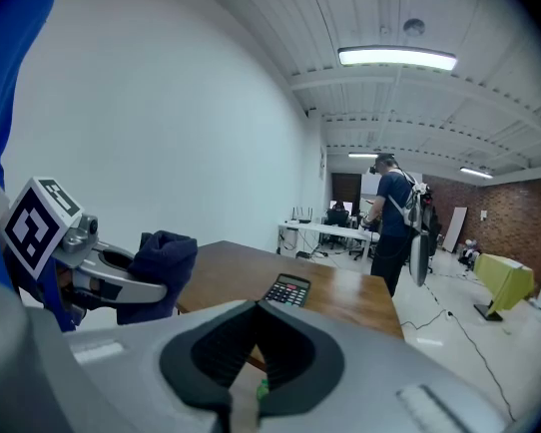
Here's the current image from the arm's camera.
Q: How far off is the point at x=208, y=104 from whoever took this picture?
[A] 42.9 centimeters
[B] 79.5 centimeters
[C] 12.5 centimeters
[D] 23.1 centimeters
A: B
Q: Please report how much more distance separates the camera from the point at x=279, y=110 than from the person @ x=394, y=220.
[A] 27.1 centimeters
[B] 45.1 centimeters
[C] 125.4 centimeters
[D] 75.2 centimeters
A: D
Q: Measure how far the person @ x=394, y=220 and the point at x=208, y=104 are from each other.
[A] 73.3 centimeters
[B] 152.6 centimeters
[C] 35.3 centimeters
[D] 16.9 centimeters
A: B
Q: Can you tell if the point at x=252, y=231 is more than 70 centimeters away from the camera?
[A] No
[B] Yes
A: B
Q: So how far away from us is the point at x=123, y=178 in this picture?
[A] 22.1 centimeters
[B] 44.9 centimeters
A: B
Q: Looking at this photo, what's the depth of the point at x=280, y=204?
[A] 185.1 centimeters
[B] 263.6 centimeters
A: A
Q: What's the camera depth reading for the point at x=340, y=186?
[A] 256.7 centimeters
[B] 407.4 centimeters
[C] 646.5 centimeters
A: B
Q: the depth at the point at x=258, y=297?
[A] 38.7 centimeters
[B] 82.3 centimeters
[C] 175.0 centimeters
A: A
